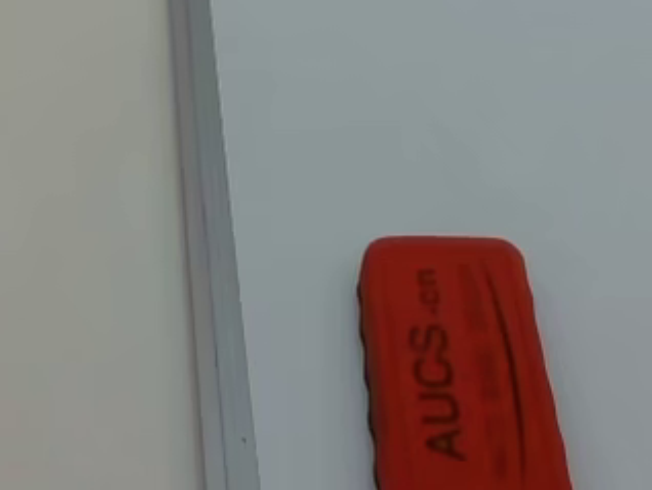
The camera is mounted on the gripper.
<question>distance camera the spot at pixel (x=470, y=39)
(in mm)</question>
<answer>About 541 millimeters</answer>
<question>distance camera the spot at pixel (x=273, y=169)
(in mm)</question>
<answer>About 486 millimeters</answer>
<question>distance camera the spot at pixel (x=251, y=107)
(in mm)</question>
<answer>About 505 millimeters</answer>
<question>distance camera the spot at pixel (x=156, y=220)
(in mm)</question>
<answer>About 466 millimeters</answer>
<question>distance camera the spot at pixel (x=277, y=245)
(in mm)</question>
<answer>About 463 millimeters</answer>
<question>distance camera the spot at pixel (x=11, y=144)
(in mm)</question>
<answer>About 482 millimeters</answer>
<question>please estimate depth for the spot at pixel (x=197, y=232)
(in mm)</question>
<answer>About 464 millimeters</answer>
